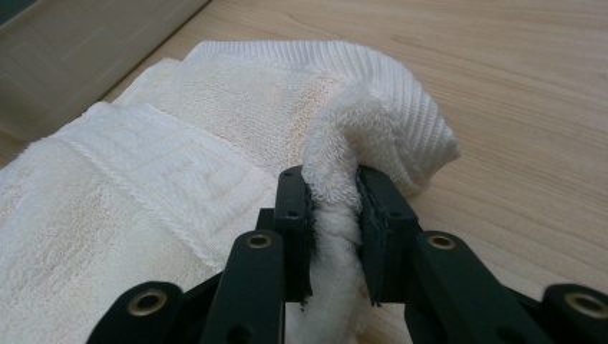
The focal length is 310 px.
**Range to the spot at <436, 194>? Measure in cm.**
It's 14.8 centimetres away.

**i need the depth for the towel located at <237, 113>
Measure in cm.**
Roughly 12.2 centimetres from the viewpoint.

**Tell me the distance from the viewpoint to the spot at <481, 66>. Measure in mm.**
Its depth is about 183 millimetres.

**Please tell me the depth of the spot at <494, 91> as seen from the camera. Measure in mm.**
Estimated at 172 millimetres.

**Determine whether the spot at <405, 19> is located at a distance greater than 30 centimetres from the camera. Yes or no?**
no

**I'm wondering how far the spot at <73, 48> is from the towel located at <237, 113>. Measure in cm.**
That's roughly 17.2 centimetres.

